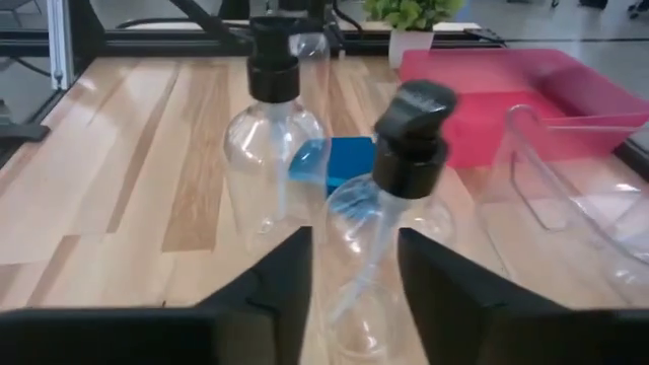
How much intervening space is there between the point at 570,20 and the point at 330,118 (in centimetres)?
435.7

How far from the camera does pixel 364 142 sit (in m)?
0.384

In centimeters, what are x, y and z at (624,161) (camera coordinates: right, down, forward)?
(38.1, -2.8, 41.6)

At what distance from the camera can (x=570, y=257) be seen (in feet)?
0.997

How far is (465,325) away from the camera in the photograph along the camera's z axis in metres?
0.065

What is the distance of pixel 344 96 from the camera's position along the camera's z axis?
49.7cm

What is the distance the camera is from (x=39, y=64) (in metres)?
0.517

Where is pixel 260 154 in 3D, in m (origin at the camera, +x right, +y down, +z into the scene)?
(-0.039, -0.018, 0.201)

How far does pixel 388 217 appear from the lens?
15.3cm

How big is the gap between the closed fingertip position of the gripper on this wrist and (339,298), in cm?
17.0

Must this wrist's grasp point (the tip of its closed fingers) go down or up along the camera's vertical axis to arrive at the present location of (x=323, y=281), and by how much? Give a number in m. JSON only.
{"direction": "down", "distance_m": 0.063}

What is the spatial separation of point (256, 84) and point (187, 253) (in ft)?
0.574

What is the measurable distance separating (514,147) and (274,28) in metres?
0.210

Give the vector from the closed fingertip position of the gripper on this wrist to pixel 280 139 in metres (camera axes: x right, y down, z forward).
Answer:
(-0.037, -0.045, 0.091)

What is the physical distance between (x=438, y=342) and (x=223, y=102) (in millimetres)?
449

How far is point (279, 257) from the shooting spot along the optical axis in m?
0.082

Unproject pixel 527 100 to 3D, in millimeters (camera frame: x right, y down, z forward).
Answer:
(321, -130, 517)

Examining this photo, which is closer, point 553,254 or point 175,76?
point 553,254

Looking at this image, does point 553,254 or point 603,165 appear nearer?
point 553,254

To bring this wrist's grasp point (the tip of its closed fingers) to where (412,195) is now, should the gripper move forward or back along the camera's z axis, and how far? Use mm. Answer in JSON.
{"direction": "forward", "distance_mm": 30}

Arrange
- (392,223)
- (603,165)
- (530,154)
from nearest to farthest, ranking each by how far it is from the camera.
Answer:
1. (392,223)
2. (530,154)
3. (603,165)

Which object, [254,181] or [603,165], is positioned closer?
[254,181]

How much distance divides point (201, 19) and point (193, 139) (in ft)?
0.878

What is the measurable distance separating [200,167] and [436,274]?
1.096 feet

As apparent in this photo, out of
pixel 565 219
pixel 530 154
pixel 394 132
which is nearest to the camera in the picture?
pixel 394 132

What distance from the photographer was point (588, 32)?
3.245 metres

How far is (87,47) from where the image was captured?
0.523 meters
